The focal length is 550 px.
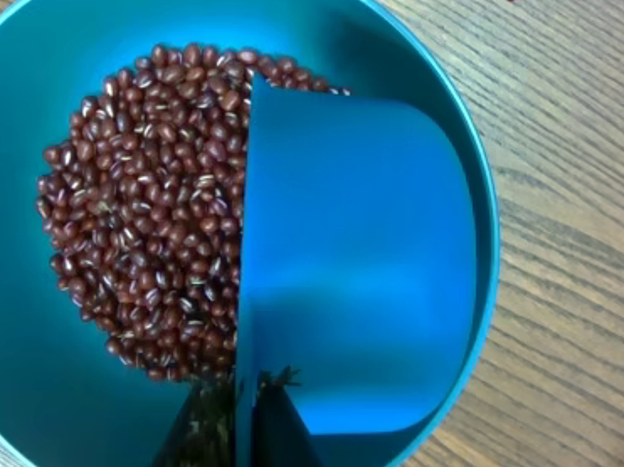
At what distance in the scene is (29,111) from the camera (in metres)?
0.17

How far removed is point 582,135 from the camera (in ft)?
0.80

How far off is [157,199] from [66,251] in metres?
0.04

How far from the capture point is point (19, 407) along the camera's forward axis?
16.6 cm

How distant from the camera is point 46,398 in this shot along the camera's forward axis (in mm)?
175

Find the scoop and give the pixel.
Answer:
[367,278]

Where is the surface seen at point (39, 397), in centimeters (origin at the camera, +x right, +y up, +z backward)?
(-9.0, -5.4, -17.4)

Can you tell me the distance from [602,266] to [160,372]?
19.6 cm

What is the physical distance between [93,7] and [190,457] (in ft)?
0.45

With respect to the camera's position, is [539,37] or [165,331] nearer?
[165,331]

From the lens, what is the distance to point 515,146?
9.67 inches

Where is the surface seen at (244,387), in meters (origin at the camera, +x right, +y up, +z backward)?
(-0.011, -0.024, -0.084)

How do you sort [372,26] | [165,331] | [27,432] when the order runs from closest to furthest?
[372,26]
[27,432]
[165,331]

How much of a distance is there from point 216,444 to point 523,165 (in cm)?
21.4

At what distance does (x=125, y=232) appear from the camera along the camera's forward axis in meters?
0.19

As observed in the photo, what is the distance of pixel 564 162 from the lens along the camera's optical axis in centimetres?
24.7

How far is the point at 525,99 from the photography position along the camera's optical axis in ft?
0.80

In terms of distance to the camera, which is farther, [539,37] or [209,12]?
[539,37]
